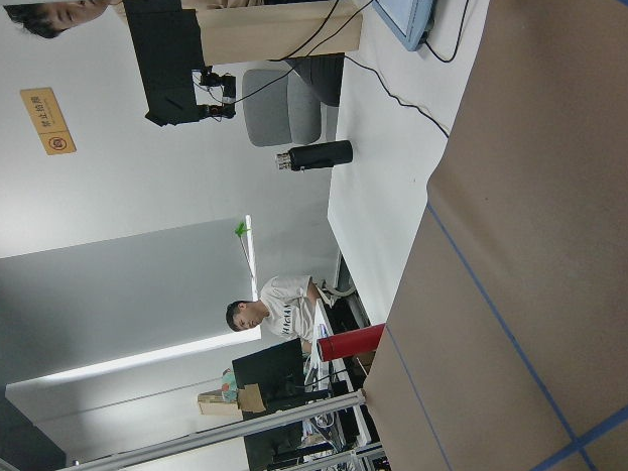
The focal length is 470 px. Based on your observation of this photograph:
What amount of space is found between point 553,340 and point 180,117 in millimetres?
1005

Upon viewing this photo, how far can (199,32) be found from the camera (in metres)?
1.074

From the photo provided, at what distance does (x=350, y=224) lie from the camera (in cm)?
153.3

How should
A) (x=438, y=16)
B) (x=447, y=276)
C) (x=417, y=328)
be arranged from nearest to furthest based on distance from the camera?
(x=447, y=276)
(x=438, y=16)
(x=417, y=328)

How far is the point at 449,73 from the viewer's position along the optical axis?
831mm

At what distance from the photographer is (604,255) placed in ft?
1.470

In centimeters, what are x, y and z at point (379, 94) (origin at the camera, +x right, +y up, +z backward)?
(15.9, 34.3, -113.4)

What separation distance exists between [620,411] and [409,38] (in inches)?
27.33

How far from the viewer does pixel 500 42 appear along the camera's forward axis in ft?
1.746

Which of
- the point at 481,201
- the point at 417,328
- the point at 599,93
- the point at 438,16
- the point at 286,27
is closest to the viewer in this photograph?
the point at 599,93

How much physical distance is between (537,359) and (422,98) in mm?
565

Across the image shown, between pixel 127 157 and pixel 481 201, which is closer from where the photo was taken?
pixel 481 201

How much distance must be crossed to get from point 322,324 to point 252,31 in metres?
1.483

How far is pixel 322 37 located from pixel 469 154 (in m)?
0.671

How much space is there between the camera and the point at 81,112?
97.93 inches

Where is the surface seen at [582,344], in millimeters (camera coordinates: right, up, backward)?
(287, -117, -499)

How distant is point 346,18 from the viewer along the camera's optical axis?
3.728ft

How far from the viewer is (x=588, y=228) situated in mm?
461

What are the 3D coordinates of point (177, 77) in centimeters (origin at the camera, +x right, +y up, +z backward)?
(-32.9, 38.3, -112.7)

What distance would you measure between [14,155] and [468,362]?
270.2cm

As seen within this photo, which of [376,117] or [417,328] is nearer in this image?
[417,328]

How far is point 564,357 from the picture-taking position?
20.71 inches

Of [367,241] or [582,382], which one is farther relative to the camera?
[367,241]
